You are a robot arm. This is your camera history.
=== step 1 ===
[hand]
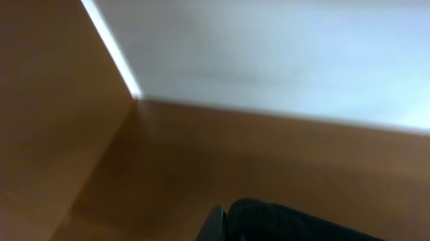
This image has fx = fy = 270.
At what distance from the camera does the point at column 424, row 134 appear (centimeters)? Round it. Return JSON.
{"estimate_cm": 70}
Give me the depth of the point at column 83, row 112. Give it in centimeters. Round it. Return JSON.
{"estimate_cm": 73}
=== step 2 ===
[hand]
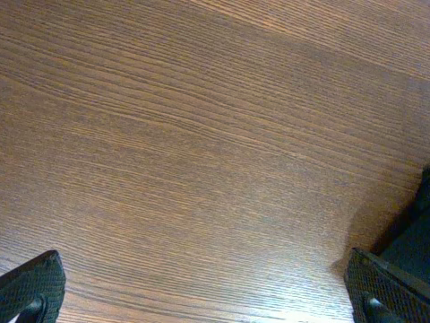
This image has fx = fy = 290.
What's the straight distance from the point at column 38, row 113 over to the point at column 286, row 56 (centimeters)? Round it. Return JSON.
{"estimate_cm": 22}
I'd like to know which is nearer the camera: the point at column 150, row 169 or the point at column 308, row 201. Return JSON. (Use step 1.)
{"estimate": "point at column 308, row 201"}
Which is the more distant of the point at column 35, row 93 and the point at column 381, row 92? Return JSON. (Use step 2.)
{"estimate": "point at column 381, row 92"}
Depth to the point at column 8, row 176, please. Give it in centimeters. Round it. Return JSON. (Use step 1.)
{"estimate_cm": 57}
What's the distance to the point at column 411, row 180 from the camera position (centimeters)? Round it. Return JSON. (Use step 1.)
{"estimate_cm": 62}
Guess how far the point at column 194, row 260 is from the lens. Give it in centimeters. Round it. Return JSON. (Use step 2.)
{"estimate_cm": 26}
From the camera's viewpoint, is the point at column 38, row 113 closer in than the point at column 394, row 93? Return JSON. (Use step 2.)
{"estimate": true}
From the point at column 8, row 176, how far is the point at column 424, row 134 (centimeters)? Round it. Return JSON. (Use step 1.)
{"estimate_cm": 100}
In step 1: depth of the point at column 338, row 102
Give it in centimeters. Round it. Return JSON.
{"estimate_cm": 71}
